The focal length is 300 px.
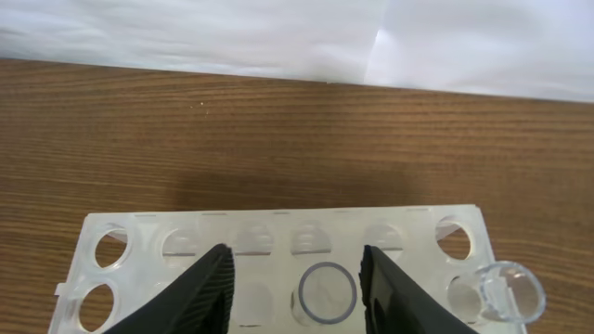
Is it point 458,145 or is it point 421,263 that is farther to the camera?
point 458,145

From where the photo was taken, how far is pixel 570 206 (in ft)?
0.753

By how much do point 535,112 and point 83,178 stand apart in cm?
39.4

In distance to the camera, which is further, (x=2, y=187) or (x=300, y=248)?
(x=2, y=187)

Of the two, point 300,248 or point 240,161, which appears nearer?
point 300,248

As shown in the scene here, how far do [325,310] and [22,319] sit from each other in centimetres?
21.5

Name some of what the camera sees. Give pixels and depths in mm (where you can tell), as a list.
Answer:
- upright test tube (327,292): 125 mm
- clear plastic rack (277,243)

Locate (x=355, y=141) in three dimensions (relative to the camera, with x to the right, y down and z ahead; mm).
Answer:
(50, -24, 257)

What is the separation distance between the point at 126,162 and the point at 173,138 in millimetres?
42

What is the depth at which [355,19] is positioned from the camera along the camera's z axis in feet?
0.743

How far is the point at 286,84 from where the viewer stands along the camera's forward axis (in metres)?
0.285

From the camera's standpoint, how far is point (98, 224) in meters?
0.131

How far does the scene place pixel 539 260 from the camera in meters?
0.212

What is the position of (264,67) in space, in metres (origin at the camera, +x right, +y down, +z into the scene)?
(-0.031, -0.096, 0.281)

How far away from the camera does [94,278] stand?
124 millimetres

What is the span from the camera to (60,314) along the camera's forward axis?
0.371ft

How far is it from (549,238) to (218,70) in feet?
1.006

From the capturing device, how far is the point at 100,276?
0.124 meters
